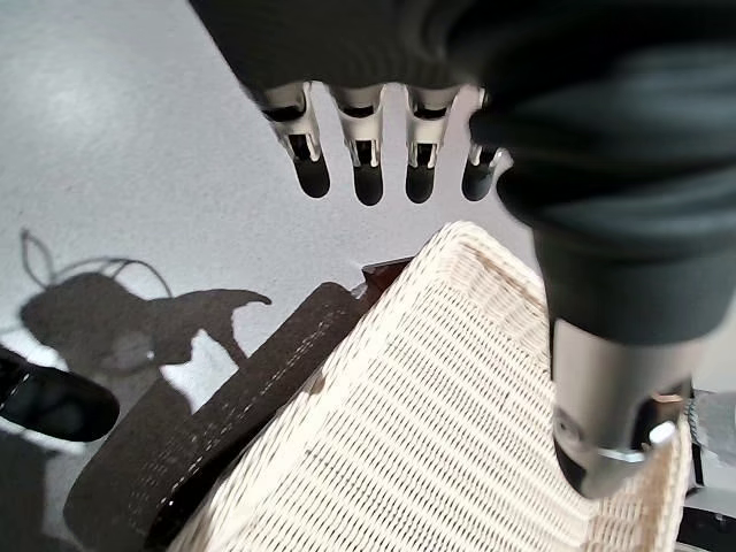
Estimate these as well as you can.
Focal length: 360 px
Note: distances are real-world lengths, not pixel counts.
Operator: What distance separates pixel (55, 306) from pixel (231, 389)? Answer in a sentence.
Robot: Between pixel (55, 306) and pixel (231, 389), the distance is 8.9 in.
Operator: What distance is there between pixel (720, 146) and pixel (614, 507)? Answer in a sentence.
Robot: Measured in 3D, the distance from pixel (720, 146) to pixel (614, 507) is 19.2 in.
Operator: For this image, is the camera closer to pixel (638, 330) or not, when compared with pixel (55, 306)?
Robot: yep
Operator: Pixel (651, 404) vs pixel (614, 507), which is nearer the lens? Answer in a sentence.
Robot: Between pixel (651, 404) and pixel (614, 507), the one that comes first in depth is pixel (651, 404).
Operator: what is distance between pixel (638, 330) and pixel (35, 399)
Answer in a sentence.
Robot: The distance of pixel (638, 330) from pixel (35, 399) is about 21.2 in.
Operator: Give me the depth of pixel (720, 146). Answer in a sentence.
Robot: Seen from the camera, pixel (720, 146) lies at a depth of 1.8 in.
